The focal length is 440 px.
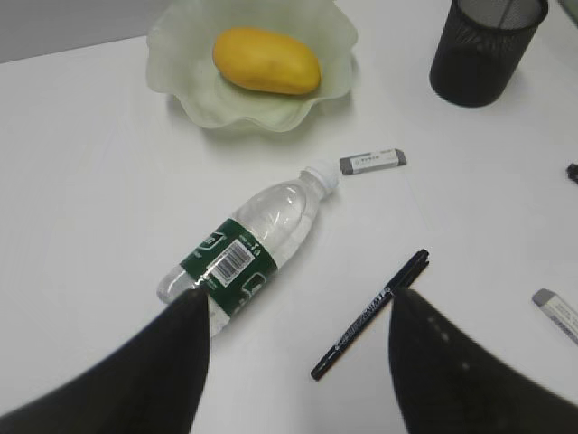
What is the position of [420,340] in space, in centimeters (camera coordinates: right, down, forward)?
(2.8, 3.0, 9.5)

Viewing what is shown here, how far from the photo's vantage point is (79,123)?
468 mm

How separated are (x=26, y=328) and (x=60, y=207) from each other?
0.367 feet

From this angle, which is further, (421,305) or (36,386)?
(36,386)

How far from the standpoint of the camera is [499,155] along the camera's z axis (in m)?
0.423

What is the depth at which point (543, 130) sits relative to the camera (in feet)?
1.423

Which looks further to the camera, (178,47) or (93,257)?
(178,47)

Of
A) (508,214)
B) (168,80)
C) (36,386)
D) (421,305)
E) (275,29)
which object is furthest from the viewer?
(275,29)

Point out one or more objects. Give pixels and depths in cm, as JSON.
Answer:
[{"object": "bottle", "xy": [242, 245], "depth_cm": 33.1}]

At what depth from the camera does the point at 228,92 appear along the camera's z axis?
0.476 m

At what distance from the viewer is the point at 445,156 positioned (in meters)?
0.425

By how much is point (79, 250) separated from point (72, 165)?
0.095m

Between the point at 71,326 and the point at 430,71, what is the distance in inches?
16.51

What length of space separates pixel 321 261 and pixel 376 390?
10.7 centimetres

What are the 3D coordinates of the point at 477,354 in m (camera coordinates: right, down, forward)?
(0.035, 0.029, 0.084)

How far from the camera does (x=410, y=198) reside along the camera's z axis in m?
0.406

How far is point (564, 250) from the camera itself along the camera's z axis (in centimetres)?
37.5

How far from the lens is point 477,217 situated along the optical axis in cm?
39.3
